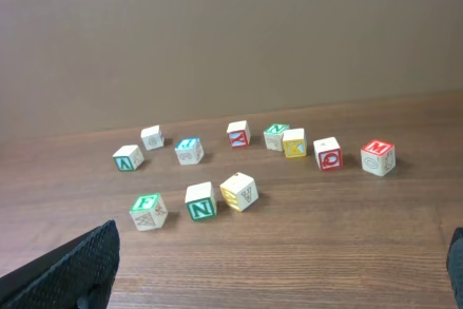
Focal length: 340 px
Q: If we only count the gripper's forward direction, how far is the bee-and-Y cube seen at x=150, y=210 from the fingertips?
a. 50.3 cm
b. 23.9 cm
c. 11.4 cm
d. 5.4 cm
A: b. 23.9 cm
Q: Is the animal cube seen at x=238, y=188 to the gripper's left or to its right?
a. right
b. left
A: b. left
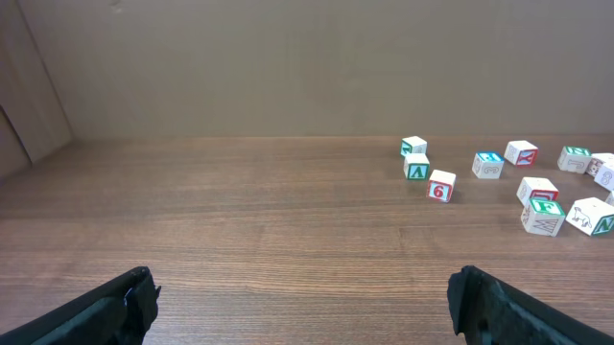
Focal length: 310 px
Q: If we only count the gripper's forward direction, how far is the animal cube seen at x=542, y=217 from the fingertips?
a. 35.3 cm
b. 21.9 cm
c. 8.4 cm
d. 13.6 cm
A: b. 21.9 cm
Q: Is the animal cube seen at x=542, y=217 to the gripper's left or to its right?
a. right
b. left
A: a. right
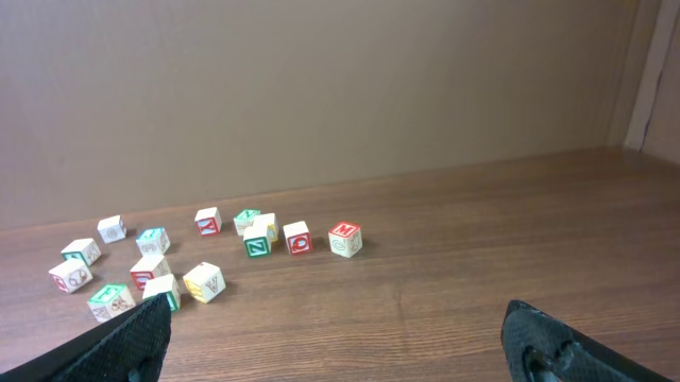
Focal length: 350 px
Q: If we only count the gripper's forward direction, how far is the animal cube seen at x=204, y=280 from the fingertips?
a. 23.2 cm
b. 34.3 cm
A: a. 23.2 cm
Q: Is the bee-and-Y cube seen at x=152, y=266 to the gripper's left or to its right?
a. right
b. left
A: b. left
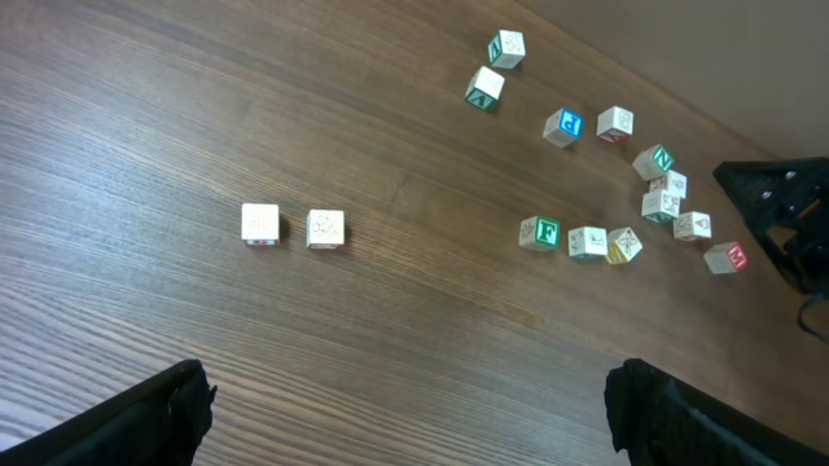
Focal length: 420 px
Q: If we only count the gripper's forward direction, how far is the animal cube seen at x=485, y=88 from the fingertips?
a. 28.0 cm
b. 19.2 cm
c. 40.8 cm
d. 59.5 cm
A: c. 40.8 cm
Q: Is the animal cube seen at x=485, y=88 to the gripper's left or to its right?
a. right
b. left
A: a. right
